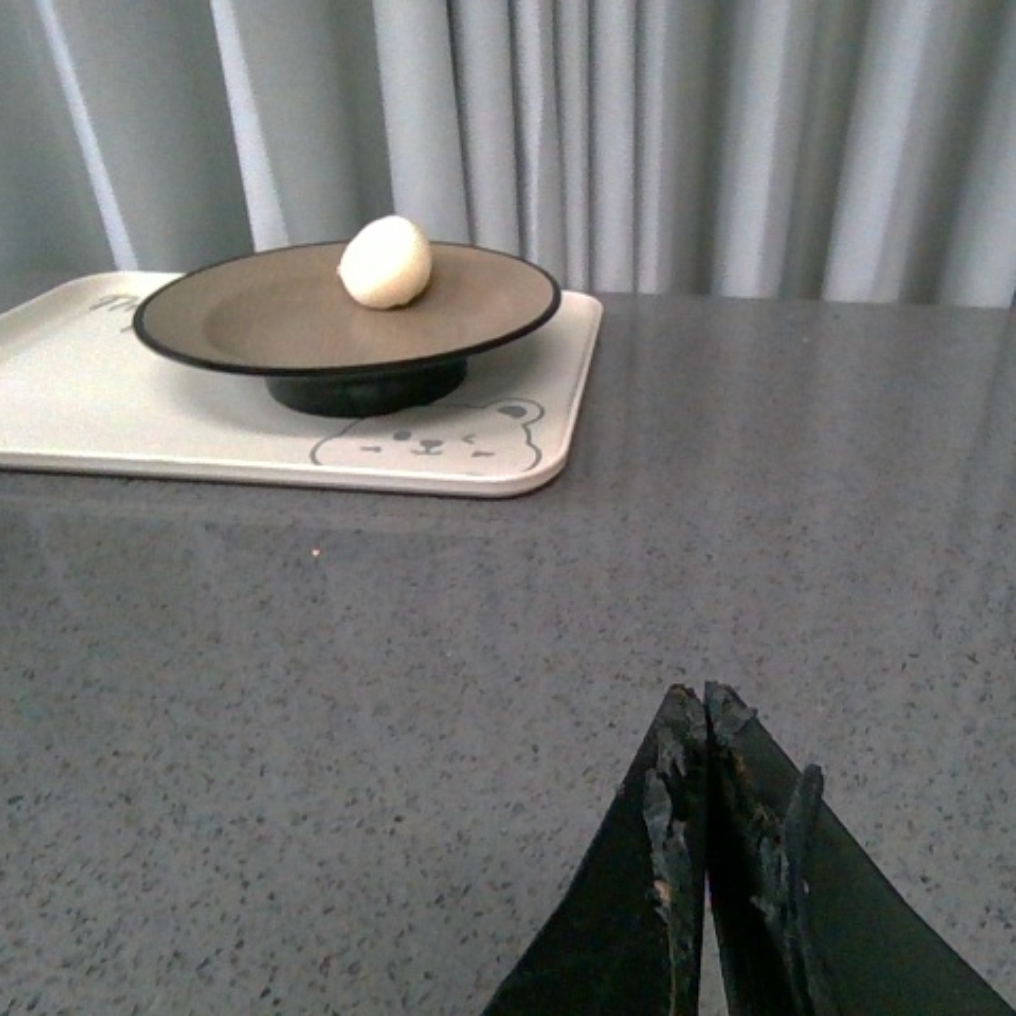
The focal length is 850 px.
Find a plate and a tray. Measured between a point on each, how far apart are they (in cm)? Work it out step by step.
Plate: at (276, 316), depth: about 50.2 cm
Tray: at (49, 386), depth: about 48.4 cm
Gap across the image: about 13.3 cm
Depth gap = 50.2 - 48.4 = 1.8 cm
Straight-line distance = sqrt(gap across the image^2 + depth gap^2) = sqrt(13.3^2 + 1.8^2) = 13.4 cm
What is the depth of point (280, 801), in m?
0.244
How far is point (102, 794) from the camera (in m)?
0.244
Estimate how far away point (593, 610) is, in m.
0.323
